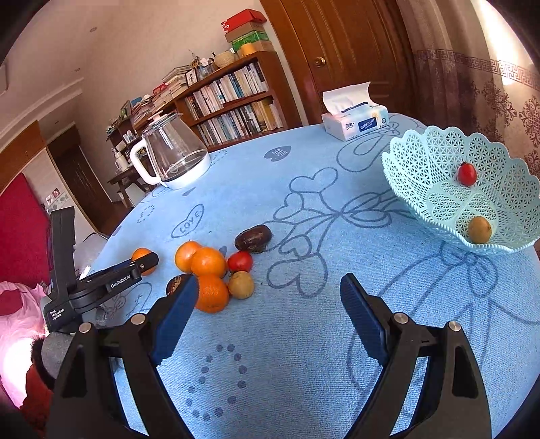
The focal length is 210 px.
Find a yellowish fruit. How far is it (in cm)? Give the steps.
Pixel: (240, 284)
Edges: (241, 271), (241, 299)
Span in pixels = 299 − 271 = 28 px
Actual span ≈ 2.7 cm
Distance from the camera = focal length × actual span ÷ span in pixels = 210 × 2.7 ÷ 28 = 20.2 cm
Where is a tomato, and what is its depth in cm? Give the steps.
Pixel: (240, 261)
Edges: (227, 262), (252, 260)
Span in pixels = √((252 − 227)² + (262 − 260)²) = 25 px
Actual span ≈ 2.6 cm
Distance from the camera = focal length × actual span ÷ span in pixels = 210 × 2.6 ÷ 25 = 21.8 cm
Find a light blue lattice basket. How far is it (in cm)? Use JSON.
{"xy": [421, 165], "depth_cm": 21.1}
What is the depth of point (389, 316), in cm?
7.1
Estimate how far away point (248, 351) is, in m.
0.149
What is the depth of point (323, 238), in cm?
21.5
